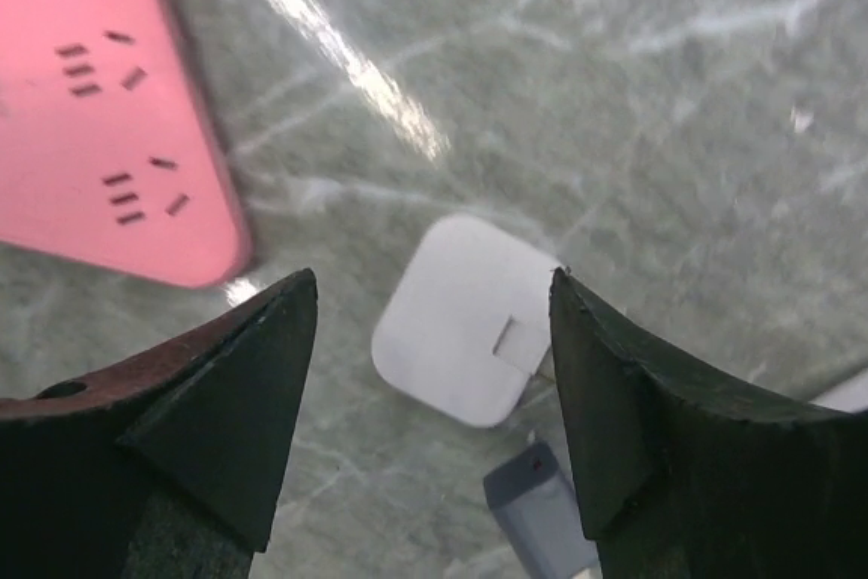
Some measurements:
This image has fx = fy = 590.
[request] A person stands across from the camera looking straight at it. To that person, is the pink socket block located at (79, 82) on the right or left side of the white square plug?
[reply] right
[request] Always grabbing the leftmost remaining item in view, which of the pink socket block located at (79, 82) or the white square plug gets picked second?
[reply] the white square plug
